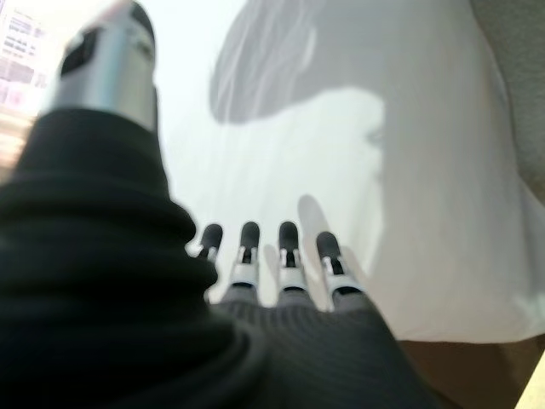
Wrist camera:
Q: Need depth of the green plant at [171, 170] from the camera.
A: I can't spot any green plant.
Q: Point [354, 78] — depth?
A: Depth: 16.8 cm.
Q: Check whether the camera can see a white cloth.
A: yes
